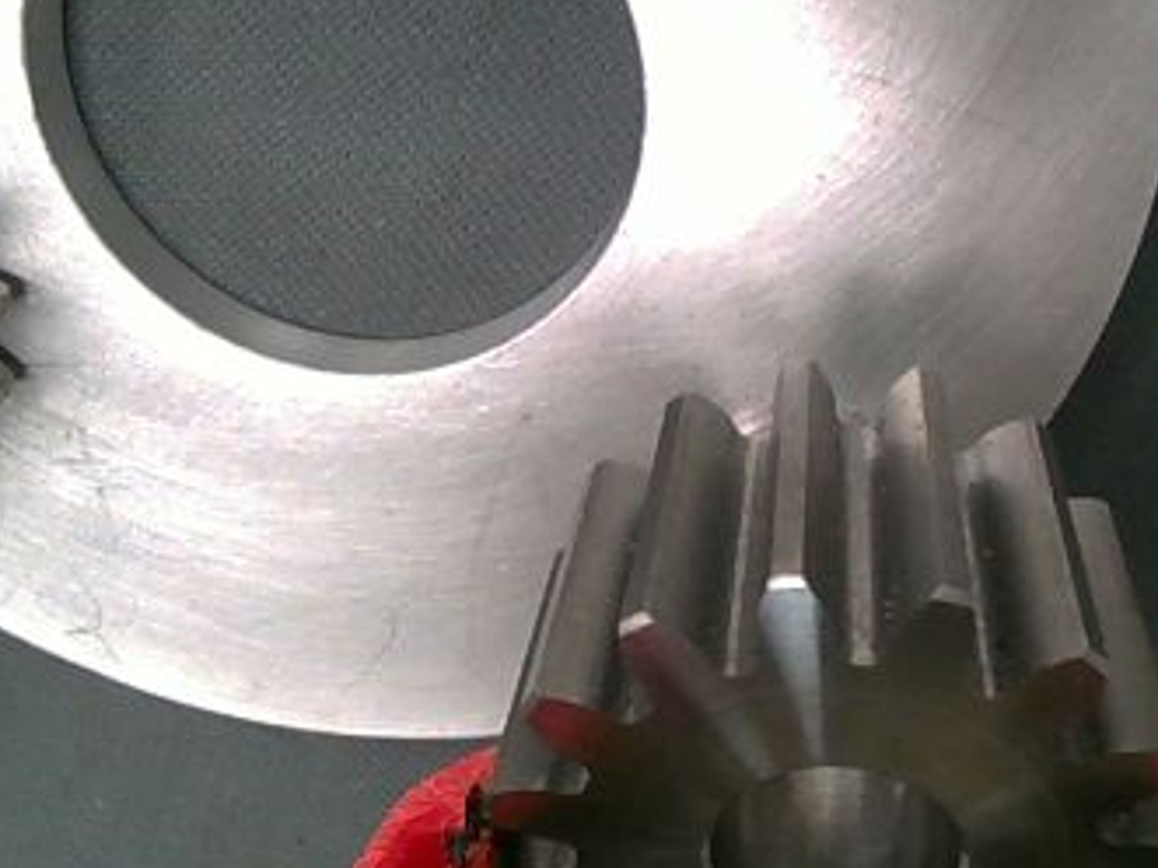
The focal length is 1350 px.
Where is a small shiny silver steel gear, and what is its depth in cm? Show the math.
Position in the image: (886, 771)
Edge pixels: (498, 822), (1143, 634)
Apparent size = sqrt((1143 - 498)**2 + (822 - 634)**2) = 672 px
Real size ~ 4.0 cm
Distance = focal length * real size / apparent size = 1350 * 4.0 / 672 = 8.0 cm
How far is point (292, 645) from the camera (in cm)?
13.4
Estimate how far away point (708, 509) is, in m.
0.084
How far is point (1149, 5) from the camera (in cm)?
10.5
